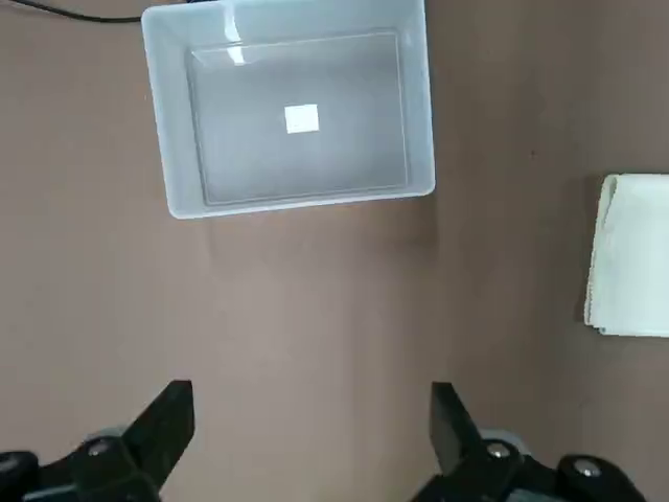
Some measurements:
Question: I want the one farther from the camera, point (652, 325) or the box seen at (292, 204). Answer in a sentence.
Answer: When point (652, 325) and the box seen at (292, 204) are compared by camera distance, the farther is point (652, 325).

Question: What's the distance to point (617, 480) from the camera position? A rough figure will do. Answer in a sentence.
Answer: The distance between the lens and point (617, 480) is 86 mm.

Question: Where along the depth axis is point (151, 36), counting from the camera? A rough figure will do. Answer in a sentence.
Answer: From where the picture was taken, point (151, 36) is about 462 mm away.

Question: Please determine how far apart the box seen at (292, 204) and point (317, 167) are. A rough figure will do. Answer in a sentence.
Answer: As the crow flies, the box seen at (292, 204) to point (317, 167) is 108 mm.

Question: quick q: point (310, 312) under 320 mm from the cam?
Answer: no

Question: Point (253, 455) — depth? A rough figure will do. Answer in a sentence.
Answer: From the lens, point (253, 455) is about 639 mm away.

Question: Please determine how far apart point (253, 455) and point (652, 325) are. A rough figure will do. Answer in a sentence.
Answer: Point (253, 455) and point (652, 325) are 638 mm apart.

